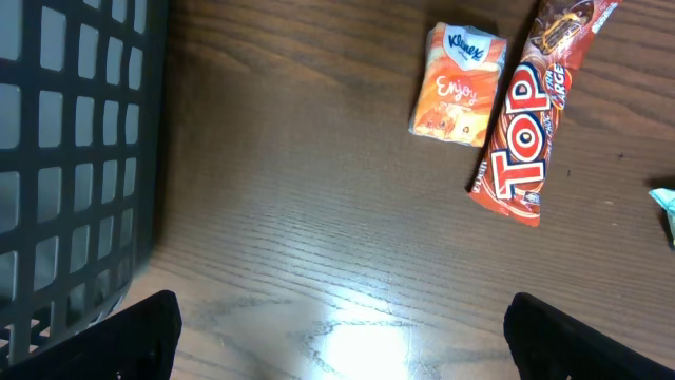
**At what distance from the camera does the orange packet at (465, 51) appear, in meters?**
0.22m

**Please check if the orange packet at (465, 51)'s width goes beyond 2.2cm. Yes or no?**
Yes

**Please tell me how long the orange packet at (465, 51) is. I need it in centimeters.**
8cm

